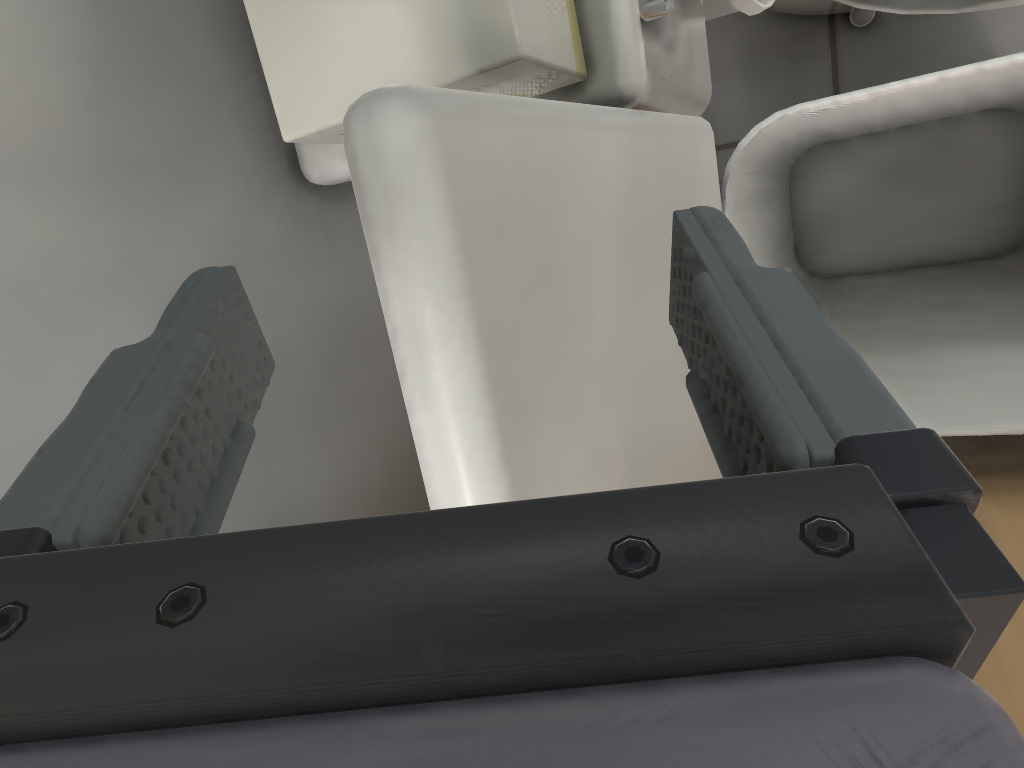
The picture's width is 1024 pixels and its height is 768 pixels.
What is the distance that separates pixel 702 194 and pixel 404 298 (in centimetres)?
25.7

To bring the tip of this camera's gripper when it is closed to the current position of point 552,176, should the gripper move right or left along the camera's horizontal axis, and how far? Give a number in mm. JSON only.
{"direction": "right", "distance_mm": 25}

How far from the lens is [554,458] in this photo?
0.207 m

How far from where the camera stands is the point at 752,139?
407 millimetres

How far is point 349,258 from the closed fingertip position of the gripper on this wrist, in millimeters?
297

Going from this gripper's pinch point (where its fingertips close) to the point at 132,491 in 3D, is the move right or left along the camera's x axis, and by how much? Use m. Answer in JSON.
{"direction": "left", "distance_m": 0.043}

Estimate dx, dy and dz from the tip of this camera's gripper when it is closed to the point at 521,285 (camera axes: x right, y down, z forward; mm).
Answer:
(14, -8, 42)

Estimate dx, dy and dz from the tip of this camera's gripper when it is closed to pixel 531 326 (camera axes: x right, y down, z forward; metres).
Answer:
(0.017, 0.004, 0.046)

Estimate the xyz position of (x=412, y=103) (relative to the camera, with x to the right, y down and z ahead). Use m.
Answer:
(-0.024, -0.067, 0.158)

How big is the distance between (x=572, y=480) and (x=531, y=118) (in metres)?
0.115

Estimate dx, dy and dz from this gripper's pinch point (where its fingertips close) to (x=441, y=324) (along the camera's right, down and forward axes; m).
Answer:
(-0.006, 0.006, 0.016)

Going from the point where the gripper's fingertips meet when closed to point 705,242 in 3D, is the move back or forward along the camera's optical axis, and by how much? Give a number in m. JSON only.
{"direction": "back", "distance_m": 0.023}

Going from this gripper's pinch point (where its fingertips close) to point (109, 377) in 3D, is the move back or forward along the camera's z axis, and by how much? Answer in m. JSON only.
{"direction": "back", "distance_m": 0.039}

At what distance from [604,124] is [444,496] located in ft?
0.517

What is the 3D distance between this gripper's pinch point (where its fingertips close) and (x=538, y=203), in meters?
0.066

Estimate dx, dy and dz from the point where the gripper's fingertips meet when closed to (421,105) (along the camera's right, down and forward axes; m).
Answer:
(-0.010, -0.046, 0.008)

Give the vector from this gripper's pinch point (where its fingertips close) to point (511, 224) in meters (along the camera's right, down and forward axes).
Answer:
(0.011, -0.025, 0.038)

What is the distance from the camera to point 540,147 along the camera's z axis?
8.14 inches

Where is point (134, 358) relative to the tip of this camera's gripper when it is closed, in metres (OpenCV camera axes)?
(-0.055, 0.016, -0.035)

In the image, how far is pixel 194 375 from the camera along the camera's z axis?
11.6 centimetres
